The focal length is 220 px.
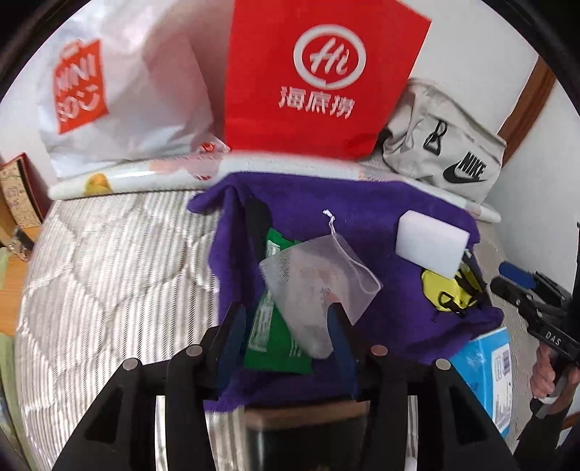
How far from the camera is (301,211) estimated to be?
9.47 inches

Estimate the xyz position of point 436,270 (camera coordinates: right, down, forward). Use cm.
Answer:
(16.7, 2.1, 20.6)

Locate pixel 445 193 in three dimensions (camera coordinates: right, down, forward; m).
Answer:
(0.275, -0.101, 0.305)

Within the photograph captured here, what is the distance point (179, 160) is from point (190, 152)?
0.025 m

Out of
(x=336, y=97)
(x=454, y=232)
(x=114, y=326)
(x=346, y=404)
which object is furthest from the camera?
(x=336, y=97)

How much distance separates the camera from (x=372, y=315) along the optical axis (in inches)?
7.84

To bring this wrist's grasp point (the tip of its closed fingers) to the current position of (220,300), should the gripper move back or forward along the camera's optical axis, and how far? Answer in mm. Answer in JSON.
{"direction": "forward", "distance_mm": 22}

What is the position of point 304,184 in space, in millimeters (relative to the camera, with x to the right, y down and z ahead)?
(19, -72, 232)

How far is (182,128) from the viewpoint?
0.207 metres

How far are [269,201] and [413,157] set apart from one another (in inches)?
9.90

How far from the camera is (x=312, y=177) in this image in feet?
0.766

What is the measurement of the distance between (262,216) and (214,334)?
15.2 centimetres

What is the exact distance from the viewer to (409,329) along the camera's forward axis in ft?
0.647

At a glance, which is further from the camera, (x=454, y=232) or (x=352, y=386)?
(x=454, y=232)

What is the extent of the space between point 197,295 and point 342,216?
0.581 ft

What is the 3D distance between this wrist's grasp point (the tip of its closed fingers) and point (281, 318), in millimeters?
38

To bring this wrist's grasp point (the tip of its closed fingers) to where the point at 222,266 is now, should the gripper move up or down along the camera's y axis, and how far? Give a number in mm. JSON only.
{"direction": "up", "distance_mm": 23}

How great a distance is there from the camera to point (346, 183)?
24.1 centimetres

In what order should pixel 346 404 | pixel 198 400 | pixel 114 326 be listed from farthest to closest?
pixel 114 326, pixel 346 404, pixel 198 400

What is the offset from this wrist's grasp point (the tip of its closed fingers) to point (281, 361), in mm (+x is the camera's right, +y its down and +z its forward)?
(-3, 45, 18)

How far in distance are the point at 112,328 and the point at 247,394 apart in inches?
5.42

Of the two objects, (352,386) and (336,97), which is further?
(336,97)

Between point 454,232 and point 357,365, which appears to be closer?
point 357,365

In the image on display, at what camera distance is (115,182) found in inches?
7.55

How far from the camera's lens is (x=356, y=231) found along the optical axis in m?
0.248

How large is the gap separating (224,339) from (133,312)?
5.41 inches

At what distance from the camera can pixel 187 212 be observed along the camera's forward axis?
8.76 inches
